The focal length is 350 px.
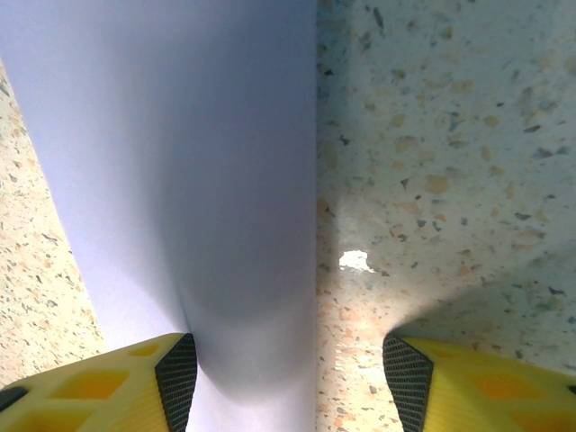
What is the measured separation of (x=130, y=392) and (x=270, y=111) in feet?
0.191

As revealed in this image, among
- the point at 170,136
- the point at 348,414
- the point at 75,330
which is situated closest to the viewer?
the point at 170,136

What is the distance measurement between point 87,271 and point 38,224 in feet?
0.076

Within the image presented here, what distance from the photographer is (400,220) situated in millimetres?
75

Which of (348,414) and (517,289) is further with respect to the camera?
(348,414)

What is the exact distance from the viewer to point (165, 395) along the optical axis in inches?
2.88

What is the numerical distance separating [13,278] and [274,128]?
5.38 inches

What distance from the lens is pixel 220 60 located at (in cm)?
6.9

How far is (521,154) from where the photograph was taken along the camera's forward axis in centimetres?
6.1

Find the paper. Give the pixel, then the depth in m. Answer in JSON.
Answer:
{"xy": [180, 180], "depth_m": 0.086}

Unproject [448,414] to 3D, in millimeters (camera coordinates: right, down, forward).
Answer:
(28, 35, 62)

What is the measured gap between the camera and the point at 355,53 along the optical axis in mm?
63

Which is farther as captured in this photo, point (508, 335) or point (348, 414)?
point (348, 414)

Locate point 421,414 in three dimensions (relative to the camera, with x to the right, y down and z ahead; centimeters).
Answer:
(2.8, 4.1, 7.4)

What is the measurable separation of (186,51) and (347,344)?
8.1 cm

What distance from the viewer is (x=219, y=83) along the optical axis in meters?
0.072

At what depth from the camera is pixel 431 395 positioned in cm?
6.9

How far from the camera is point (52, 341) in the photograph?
0.155 meters
